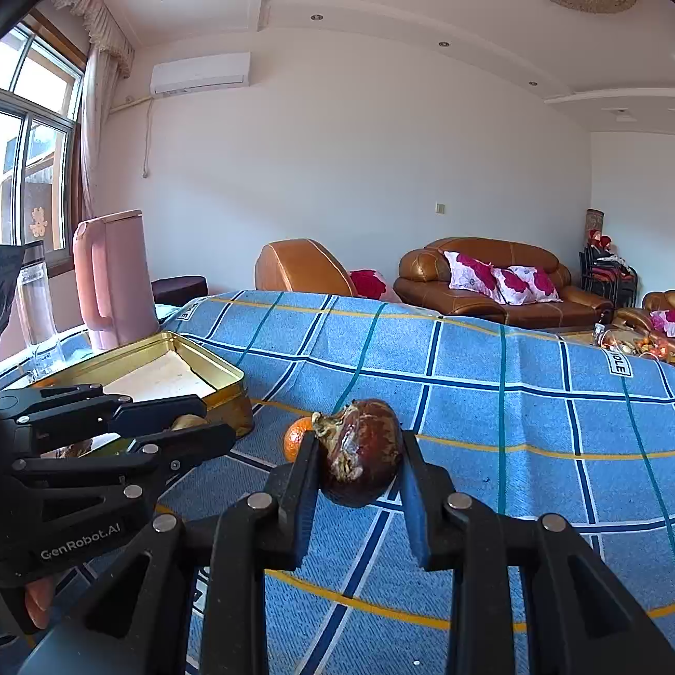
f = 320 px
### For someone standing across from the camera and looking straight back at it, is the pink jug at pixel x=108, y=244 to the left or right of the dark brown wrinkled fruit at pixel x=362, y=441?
Right

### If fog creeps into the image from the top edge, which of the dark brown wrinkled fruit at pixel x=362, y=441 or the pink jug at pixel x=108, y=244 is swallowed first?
The pink jug

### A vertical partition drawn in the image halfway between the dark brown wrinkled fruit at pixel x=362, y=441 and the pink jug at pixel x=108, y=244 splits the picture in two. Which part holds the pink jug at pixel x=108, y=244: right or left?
Left

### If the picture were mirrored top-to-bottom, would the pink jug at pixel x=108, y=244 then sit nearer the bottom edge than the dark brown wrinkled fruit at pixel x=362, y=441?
Yes

